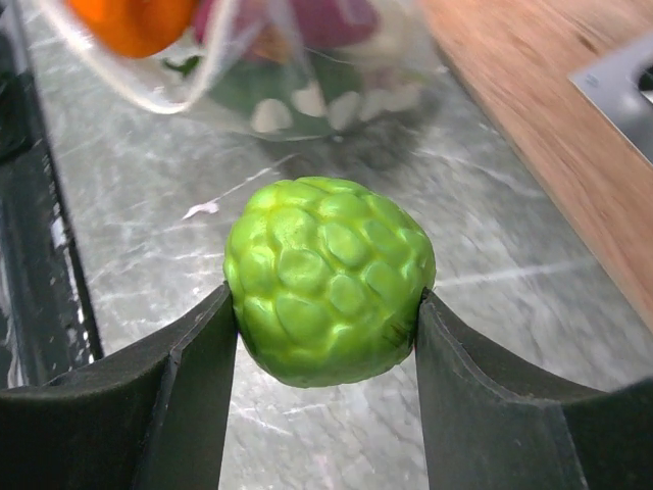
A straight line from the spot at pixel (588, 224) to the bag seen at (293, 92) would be 217 mm long.
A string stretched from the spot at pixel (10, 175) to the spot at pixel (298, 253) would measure 470 mm.
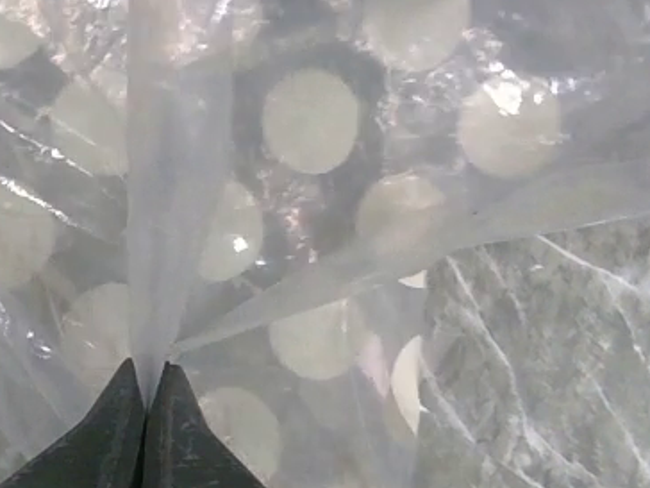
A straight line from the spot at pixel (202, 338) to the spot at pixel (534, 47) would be 173 mm long.
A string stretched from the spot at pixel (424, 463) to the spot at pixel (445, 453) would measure 9 mm.
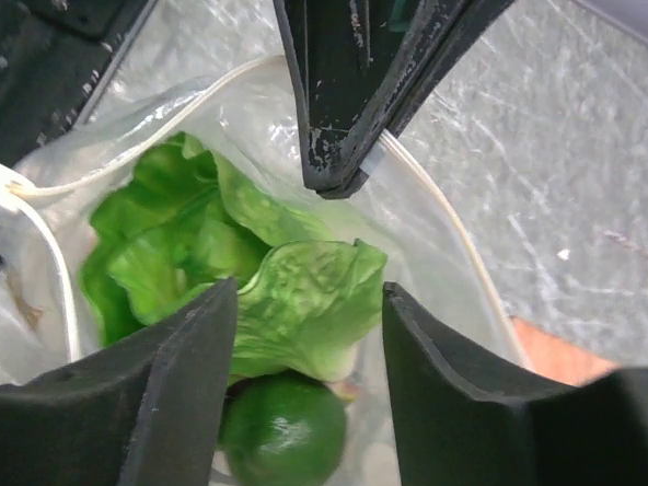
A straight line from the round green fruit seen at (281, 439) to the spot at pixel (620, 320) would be 393 mm long.
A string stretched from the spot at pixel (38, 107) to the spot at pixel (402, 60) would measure 316 mm.
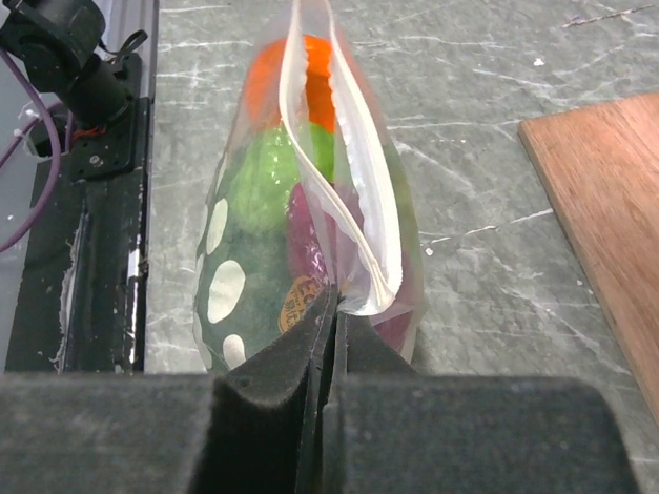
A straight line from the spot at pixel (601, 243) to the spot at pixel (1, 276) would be 550 mm long.
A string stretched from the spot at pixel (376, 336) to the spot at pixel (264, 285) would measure 97 mm.
